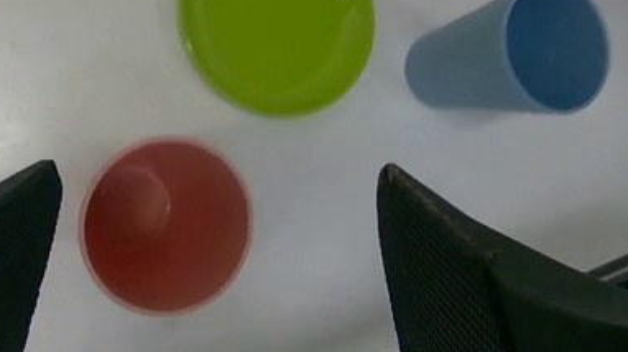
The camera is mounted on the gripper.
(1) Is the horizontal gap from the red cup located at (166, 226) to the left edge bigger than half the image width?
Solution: no
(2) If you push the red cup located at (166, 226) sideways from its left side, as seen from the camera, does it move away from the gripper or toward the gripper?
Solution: toward the gripper
